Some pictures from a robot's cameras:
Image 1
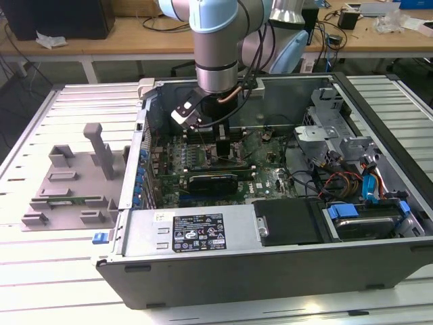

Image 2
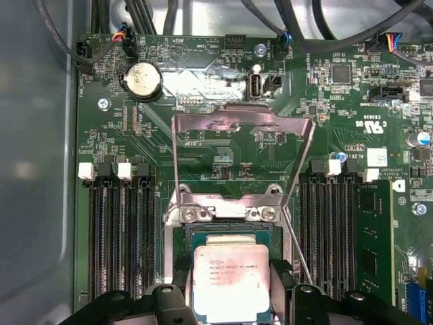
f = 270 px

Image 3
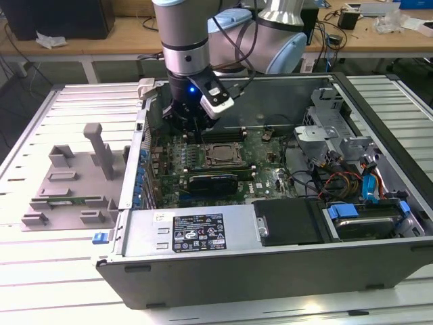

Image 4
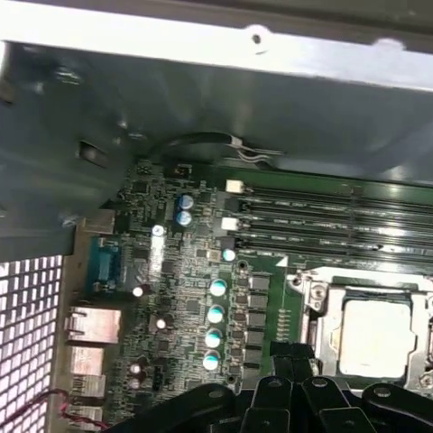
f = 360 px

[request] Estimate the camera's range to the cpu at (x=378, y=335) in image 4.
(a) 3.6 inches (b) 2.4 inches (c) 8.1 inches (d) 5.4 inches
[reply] c
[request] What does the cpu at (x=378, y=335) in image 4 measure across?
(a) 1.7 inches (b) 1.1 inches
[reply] a
